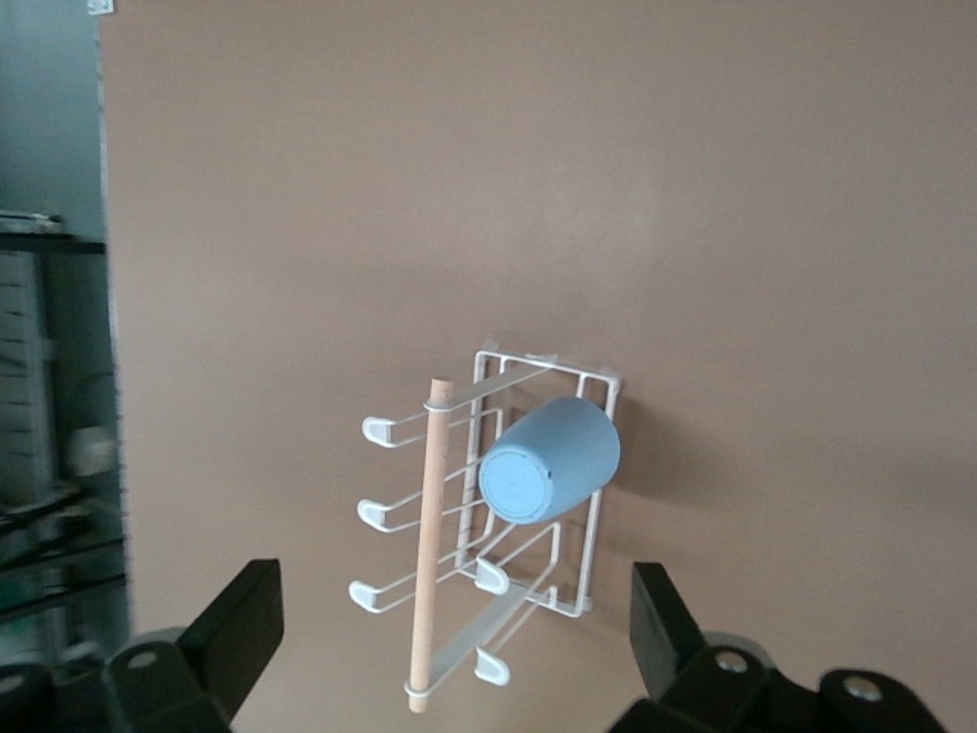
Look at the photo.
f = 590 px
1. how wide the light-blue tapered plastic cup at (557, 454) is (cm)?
about 7 cm
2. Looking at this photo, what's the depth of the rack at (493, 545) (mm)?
about 591 mm
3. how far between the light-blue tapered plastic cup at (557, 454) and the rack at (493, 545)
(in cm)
about 25 cm
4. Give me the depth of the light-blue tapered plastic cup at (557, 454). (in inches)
about 15 in
